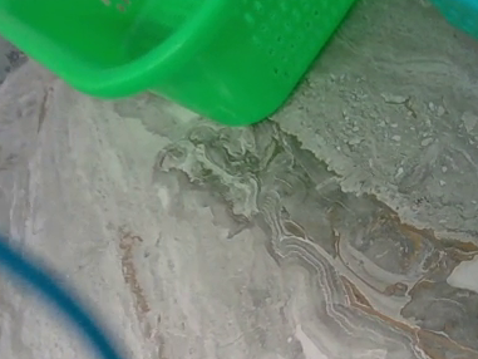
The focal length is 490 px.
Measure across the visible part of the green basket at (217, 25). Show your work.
True span ~ 20.2 cm
Edges: (0, 33), (331, 33)
Apparent span = 331 - 0 = 331 px
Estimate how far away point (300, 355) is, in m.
0.229
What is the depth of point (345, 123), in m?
0.263
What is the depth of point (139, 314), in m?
0.291
